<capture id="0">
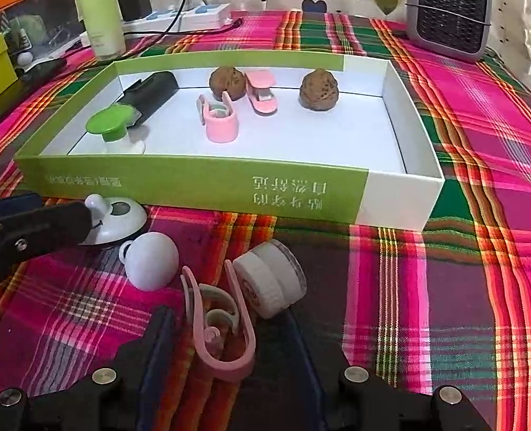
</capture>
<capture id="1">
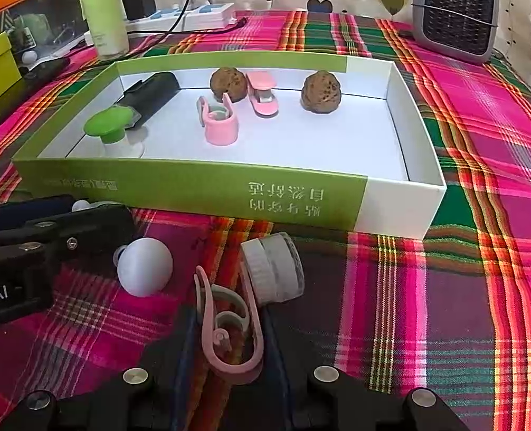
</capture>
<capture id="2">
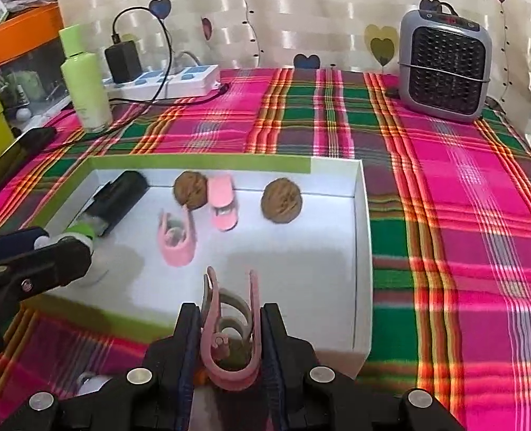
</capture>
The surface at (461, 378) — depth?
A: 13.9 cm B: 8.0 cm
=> A: 13.9 cm
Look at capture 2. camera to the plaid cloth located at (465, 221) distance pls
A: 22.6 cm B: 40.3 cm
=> A: 22.6 cm
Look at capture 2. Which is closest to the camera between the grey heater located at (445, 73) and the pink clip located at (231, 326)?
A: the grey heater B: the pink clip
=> B: the pink clip
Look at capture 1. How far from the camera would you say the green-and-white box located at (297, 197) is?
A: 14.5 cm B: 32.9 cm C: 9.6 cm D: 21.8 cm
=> A: 14.5 cm
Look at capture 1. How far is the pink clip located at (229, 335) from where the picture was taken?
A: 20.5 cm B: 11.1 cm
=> B: 11.1 cm
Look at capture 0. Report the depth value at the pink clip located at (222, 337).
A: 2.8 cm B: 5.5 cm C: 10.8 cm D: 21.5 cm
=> C: 10.8 cm
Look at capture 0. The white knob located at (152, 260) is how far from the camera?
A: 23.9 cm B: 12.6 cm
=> B: 12.6 cm
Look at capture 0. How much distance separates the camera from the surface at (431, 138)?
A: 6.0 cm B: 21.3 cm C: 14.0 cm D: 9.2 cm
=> B: 21.3 cm
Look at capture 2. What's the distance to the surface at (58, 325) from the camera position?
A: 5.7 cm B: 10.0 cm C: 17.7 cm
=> C: 17.7 cm
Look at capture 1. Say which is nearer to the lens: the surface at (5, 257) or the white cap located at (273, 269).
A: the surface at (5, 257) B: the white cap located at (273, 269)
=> A: the surface at (5, 257)
